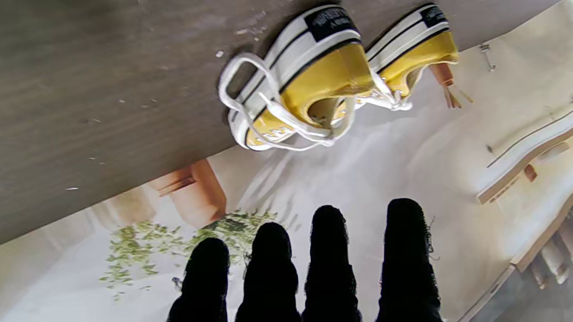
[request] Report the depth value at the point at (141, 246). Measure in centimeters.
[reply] 47.7
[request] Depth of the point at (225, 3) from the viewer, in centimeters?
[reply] 16.8
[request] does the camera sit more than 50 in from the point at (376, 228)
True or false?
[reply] False.
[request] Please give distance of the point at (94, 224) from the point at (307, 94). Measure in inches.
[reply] 16.4
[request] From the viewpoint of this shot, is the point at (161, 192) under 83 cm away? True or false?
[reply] True.
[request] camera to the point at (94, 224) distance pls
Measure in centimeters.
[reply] 46.6
